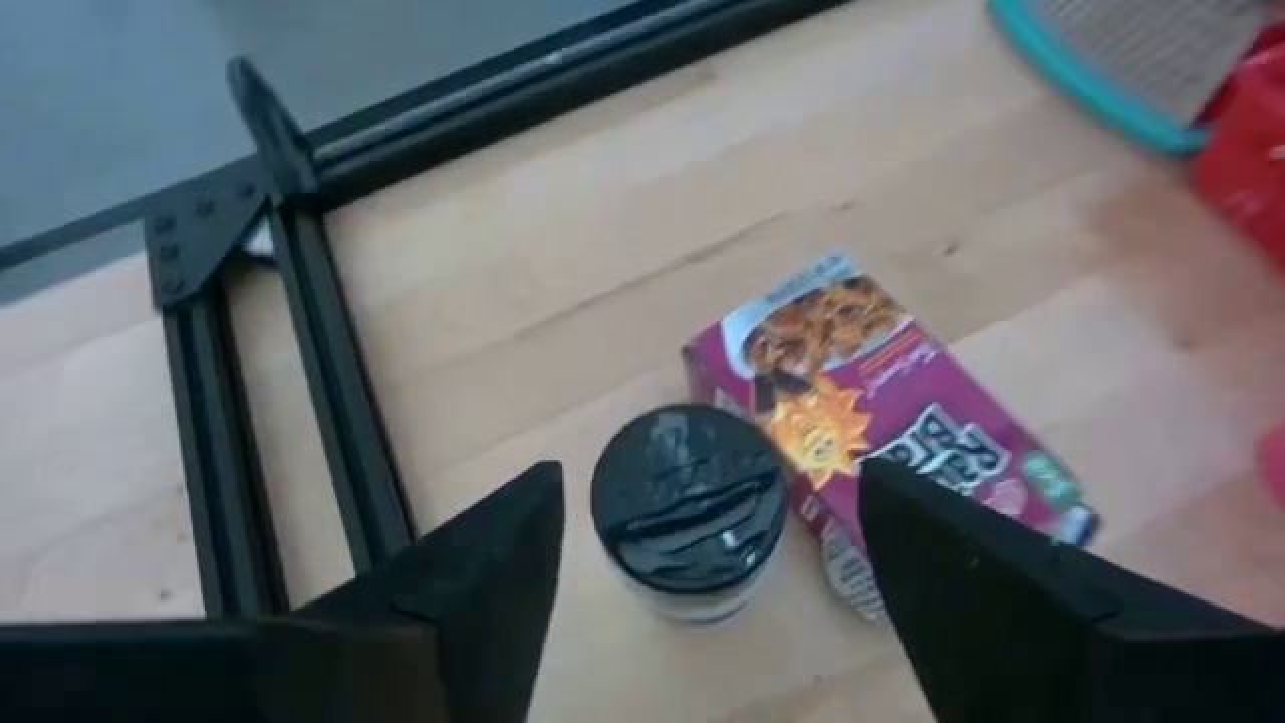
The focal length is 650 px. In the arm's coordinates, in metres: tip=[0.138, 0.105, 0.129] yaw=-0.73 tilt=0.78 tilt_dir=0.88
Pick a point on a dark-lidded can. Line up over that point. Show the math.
Dark-lidded can: at (685, 511)
Where the gripper would land: (699, 537)
Offset right in the picture ≈ -0.003 m
Offset up in the picture ≈ 0.007 m
Picture right, in the arm's axes = (cos(yaw), sin(yaw)) = (cos(-0.73), sin(-0.73)) = (0.745, -0.667)
Picture up, in the arm's axes = (-sin(yaw), cos(yaw)) = (0.667, 0.745)
Move = offset right × picture right + offset up × picture up = -0.003 × (0.745, -0.667) + 0.007 × (0.667, 0.745) = (0.002, 0.007) m
Target = tip + move = (0.138, 0.105) + (0.002, 0.007) = (0.140, 0.112) m
Distance to move = √(0.002² + 0.007²) = 0.007 m
Lined up already (within 0.02 m)? 0.007 < 0.02, so yes
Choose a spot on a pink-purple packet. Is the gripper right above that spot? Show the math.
Pink-purple packet: at (882, 434)
Where the gripper would land: (699, 537)
Offset right in the picture ≈ 0.064 m
Offset up in the picture ≈ 0.042 m
Picture right, in the arm's axes = (cos(yaw), sin(yaw)) = (cos(-0.73), sin(-0.73)) = (0.745, -0.667)
Picture up, in the arm's axes = (-sin(yaw), cos(yaw)) = (0.667, 0.745)
Move = offset right × picture right + offset up × picture up = 0.064 × (0.745, -0.667) + 0.042 × (0.667, 0.745) = (0.076, -0.011) m
Target = tip + move = (0.138, 0.105) + (0.076, -0.011) = (0.214, 0.094) m
Distance to move = √(0.076² + (-0.011)²) = 0.077 m
Lined up (within 0.02 m)? 0.077 ≥ 0.02, so no
